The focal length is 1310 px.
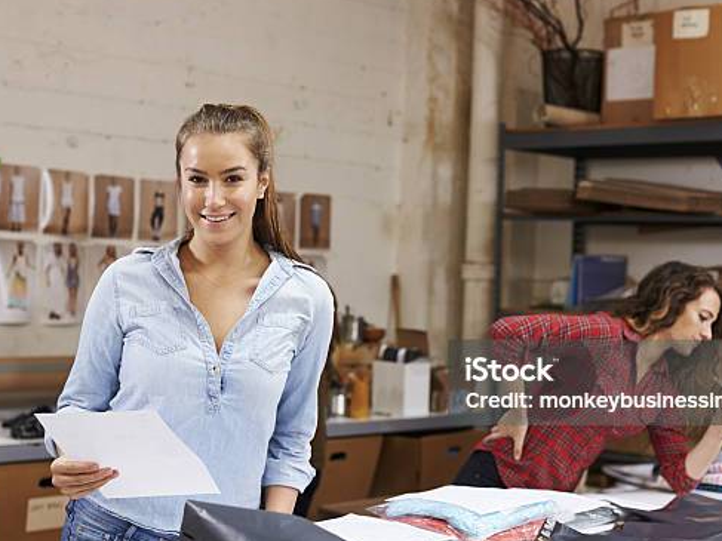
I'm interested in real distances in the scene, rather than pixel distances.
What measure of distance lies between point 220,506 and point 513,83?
168 inches

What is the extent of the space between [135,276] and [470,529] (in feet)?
2.45

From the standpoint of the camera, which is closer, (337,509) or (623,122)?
(337,509)

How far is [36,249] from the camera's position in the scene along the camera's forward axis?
14.8 ft

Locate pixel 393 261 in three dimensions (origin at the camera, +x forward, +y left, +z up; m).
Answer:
(5.77, -0.14, 0.04)

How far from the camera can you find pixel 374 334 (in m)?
5.07

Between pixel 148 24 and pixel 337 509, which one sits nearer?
pixel 337 509

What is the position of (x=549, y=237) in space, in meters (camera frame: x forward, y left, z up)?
(5.86, -0.84, 0.15)

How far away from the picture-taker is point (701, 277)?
3286mm

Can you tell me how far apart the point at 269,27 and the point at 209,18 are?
0.96 ft

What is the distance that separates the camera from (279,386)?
2.37 meters

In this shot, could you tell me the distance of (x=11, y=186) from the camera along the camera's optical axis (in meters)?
4.45

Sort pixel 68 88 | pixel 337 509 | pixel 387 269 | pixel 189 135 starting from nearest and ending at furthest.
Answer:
pixel 189 135 → pixel 337 509 → pixel 68 88 → pixel 387 269

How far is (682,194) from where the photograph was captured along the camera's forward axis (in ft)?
15.7

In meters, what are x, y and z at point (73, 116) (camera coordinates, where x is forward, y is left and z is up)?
(4.62, 1.01, 0.54)

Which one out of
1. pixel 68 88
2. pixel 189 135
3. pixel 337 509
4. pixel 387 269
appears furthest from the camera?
pixel 387 269

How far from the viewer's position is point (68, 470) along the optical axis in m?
2.15

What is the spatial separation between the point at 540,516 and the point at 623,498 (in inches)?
28.4

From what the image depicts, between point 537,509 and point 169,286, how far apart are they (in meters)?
0.79

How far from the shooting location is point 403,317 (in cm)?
575

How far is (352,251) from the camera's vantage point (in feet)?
18.2

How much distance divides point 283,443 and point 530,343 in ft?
3.12

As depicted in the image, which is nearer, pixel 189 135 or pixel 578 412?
pixel 189 135
